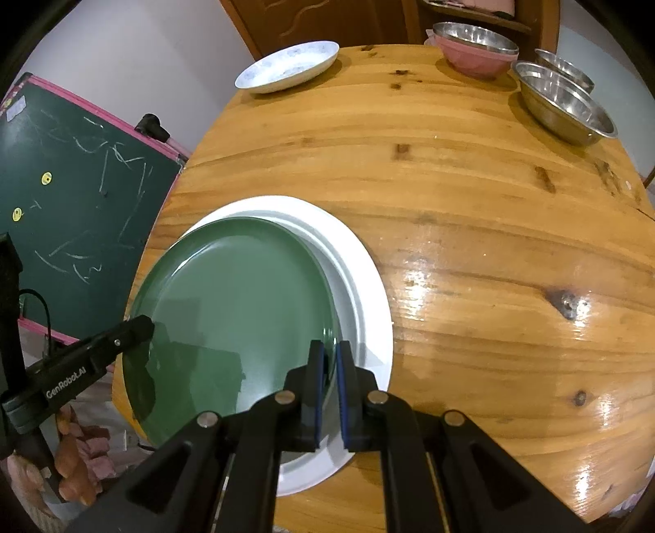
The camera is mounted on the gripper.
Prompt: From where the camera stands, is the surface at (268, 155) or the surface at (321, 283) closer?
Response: surface at (321, 283)

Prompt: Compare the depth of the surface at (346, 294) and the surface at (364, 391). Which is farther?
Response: surface at (346, 294)

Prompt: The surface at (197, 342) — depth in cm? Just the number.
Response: 15.0

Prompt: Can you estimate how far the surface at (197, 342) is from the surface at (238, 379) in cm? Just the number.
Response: 4.1

